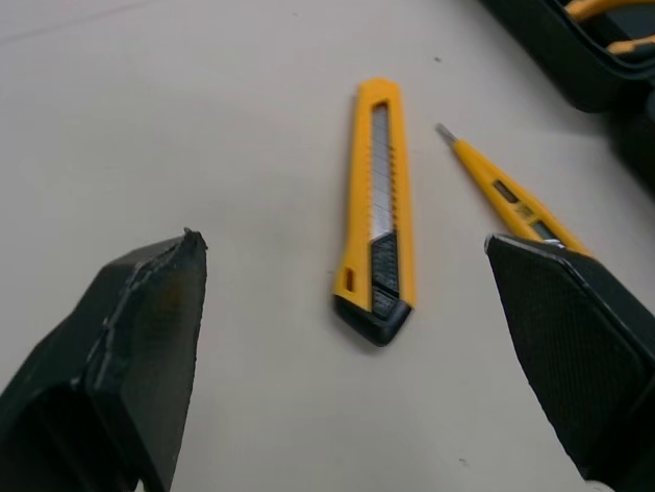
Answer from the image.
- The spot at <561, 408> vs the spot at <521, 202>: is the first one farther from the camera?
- No
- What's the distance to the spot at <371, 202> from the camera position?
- Approximately 200mm
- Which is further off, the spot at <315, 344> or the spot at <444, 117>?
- The spot at <444, 117>
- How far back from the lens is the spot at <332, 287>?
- Approximately 188mm
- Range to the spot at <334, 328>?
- Approximately 178mm
